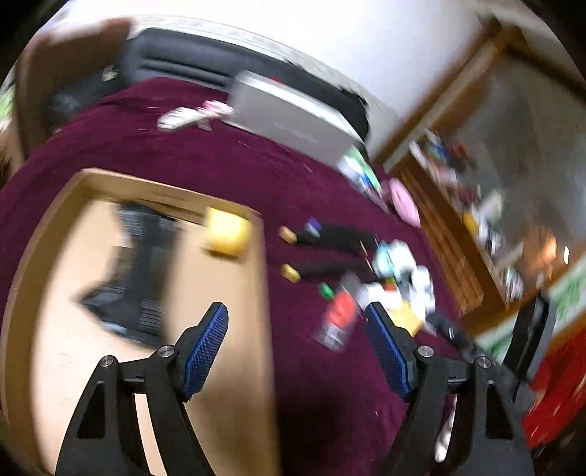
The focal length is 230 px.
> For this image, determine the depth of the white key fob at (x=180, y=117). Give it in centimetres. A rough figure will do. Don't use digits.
Thirty-one centimetres.
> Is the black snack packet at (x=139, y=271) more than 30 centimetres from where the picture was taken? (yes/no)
No.
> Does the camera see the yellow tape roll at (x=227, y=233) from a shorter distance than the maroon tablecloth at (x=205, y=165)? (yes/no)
Yes.
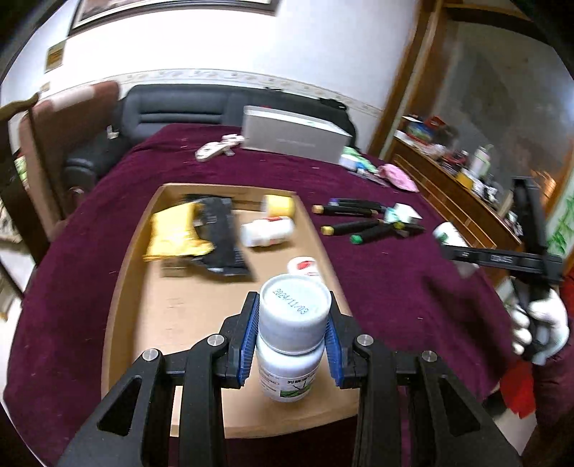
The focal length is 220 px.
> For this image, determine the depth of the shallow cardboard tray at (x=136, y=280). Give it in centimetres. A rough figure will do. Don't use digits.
Eighteen centimetres.
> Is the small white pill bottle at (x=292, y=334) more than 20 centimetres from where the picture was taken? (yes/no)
No.
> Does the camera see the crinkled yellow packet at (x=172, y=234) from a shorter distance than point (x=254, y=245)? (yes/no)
Yes.
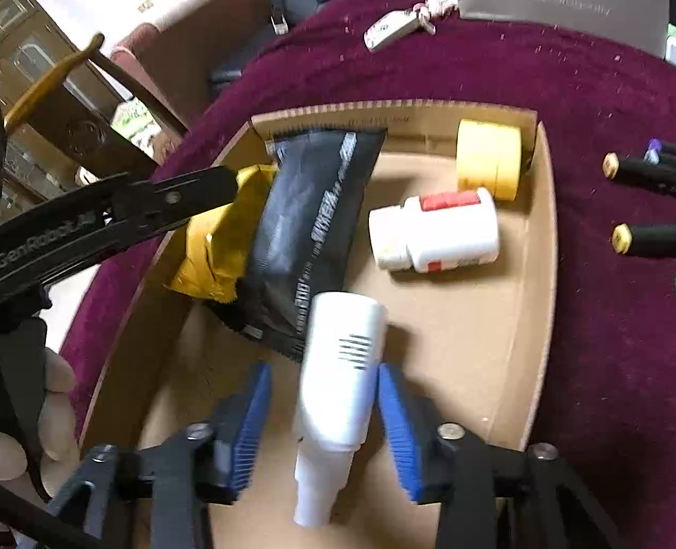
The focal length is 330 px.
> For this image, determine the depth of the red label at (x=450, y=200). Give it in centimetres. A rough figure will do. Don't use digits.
Thirteen centimetres.
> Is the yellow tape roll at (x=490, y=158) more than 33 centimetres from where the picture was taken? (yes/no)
No.
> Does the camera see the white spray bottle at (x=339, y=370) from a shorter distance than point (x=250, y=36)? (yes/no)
Yes.
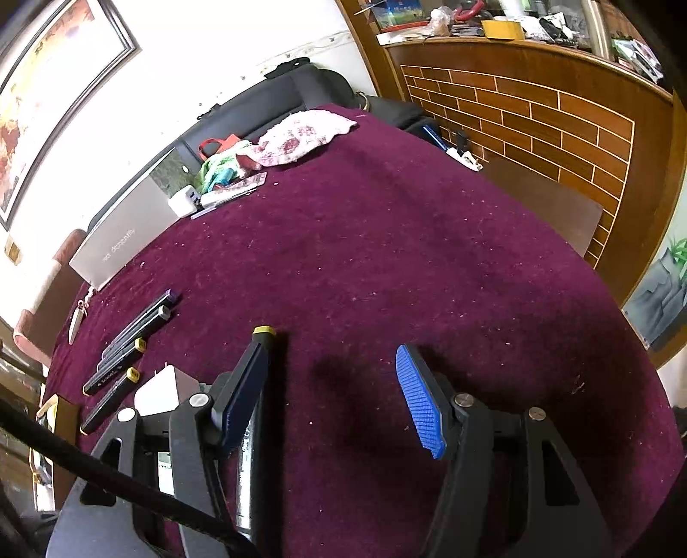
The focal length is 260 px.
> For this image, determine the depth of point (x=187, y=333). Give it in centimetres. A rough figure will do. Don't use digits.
Twenty centimetres.
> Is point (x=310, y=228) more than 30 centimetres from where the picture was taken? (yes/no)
No.
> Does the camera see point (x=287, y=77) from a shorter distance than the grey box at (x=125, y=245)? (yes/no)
No.
